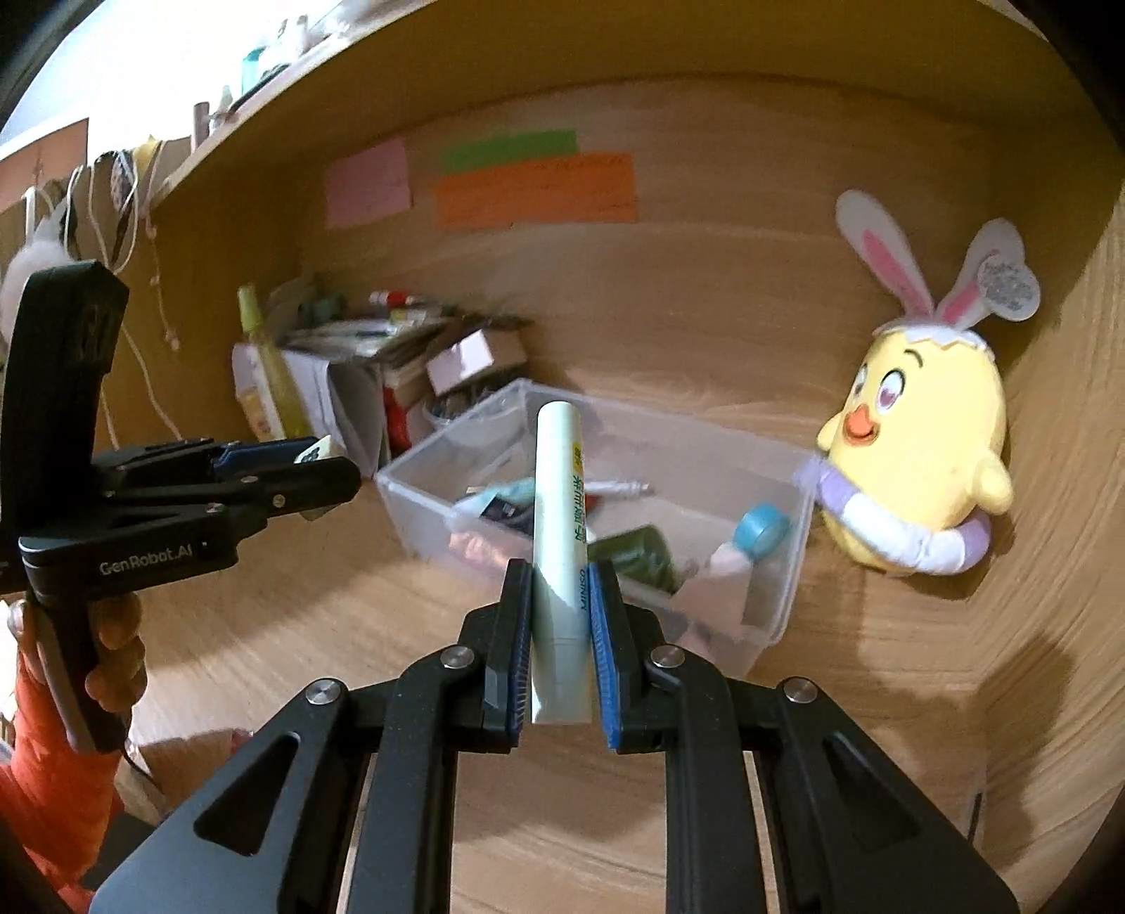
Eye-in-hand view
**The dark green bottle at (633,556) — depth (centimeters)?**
Roughly 22.3 centimeters.

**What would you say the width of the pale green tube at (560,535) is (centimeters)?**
Roughly 1.5 centimeters.

